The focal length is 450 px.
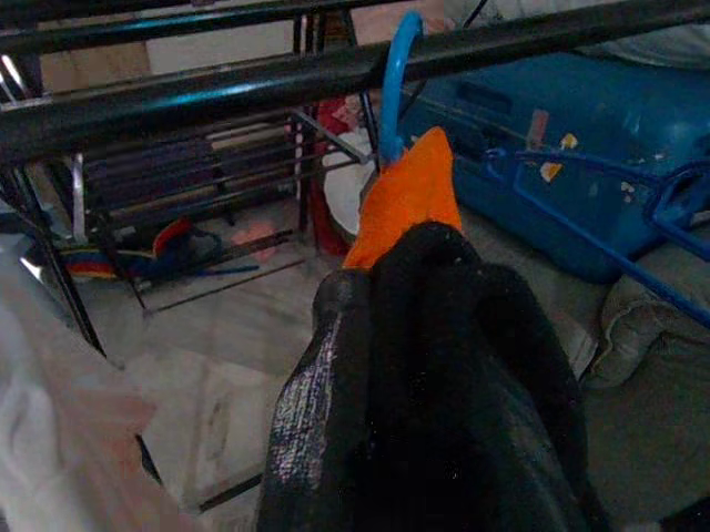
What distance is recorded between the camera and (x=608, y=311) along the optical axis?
55.1 cm

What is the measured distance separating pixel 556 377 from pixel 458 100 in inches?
26.40

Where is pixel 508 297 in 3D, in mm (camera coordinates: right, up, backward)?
(26, -6, -79)

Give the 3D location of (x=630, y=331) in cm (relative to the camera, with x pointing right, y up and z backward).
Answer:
(32.1, -7.9, -53.1)

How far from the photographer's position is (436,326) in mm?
70

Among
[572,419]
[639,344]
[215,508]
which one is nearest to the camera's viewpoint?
[572,419]

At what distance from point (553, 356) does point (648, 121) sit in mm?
502

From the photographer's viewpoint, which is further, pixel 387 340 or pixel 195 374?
pixel 195 374

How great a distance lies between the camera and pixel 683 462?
532 mm

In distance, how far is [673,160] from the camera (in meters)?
0.471

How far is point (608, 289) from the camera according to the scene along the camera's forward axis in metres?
0.595

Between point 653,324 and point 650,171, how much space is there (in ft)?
0.558

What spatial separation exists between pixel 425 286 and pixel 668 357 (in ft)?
1.844

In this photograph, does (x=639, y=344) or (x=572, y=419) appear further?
(x=639, y=344)

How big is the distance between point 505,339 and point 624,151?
1.689 feet

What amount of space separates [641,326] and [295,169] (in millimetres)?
810

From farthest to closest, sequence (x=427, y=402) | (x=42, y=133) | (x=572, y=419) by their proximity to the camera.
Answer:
1. (x=42, y=133)
2. (x=572, y=419)
3. (x=427, y=402)

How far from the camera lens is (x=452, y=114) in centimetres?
70.8

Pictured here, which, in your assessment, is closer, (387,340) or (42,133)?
(387,340)

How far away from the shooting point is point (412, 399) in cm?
6.4

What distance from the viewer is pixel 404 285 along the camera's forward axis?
3.13 inches

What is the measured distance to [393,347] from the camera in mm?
70

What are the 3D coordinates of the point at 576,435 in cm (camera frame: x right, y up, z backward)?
(4.1, -3.2, -8.6)
